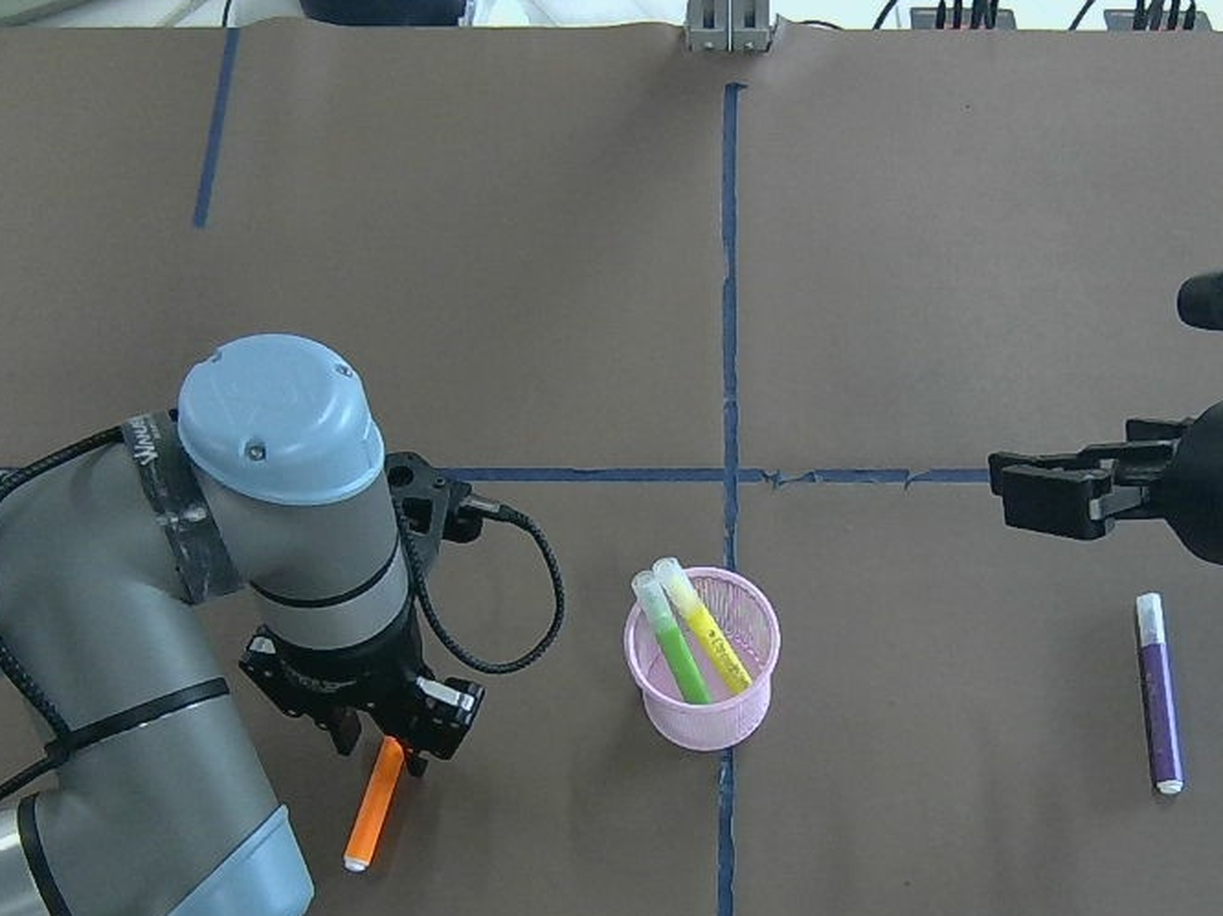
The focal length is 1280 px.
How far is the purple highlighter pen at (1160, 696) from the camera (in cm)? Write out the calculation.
Real size ≈ 13.5 cm
Edges: (1149, 596), (1170, 796)
Apparent size = √((1170 - 1149)² + (796 - 596)²) = 201 px
Depth = focal length · real size / apparent size = 1280 · 13.5 / 201 = 86.0 cm
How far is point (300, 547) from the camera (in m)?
0.562
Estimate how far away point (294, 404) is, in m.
0.526
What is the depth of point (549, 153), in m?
0.993
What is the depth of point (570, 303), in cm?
94.4
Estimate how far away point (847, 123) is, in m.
1.012
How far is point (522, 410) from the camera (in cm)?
91.7
